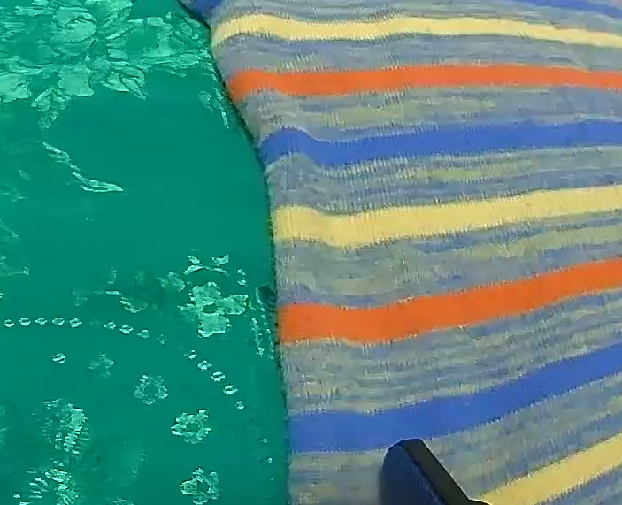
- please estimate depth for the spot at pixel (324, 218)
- 15.8 centimeters.
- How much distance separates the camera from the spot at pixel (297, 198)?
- 15.9 centimeters.
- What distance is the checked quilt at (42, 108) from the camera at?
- The camera can't see the checked quilt from here.
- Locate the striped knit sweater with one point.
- (518, 196)
